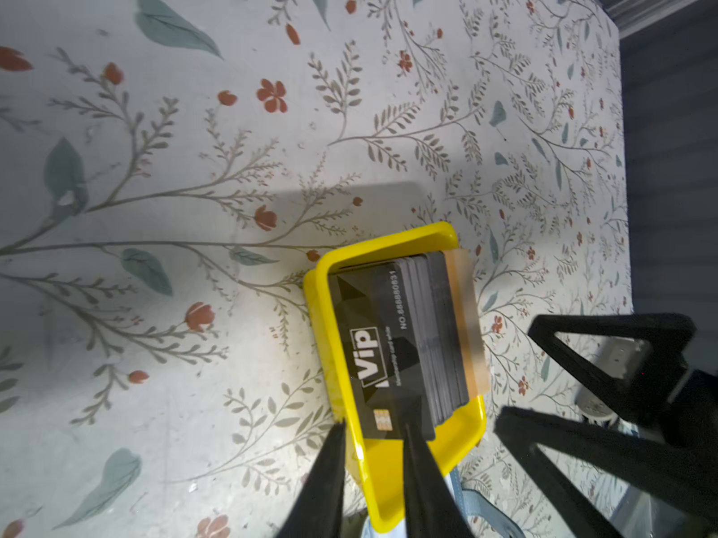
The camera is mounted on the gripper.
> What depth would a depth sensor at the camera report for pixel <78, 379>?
11.7 centimetres
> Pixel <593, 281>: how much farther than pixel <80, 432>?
28.1 centimetres
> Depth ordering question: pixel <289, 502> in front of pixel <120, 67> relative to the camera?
No
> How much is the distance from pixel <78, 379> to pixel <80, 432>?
1.9 centimetres
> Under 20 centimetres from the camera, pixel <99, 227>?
Yes
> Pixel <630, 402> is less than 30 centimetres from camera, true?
Yes
